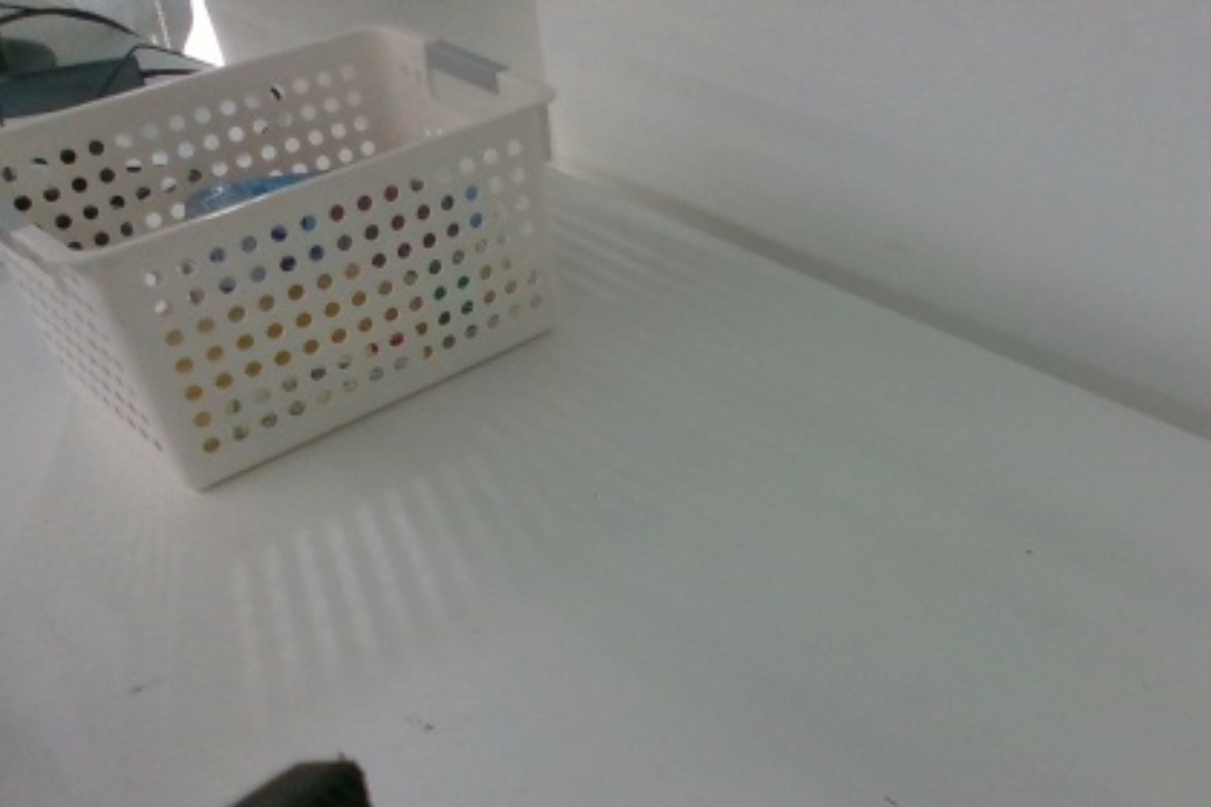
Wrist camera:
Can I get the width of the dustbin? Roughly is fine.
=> Around 259 mm
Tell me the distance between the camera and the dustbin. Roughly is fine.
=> Around 637 mm
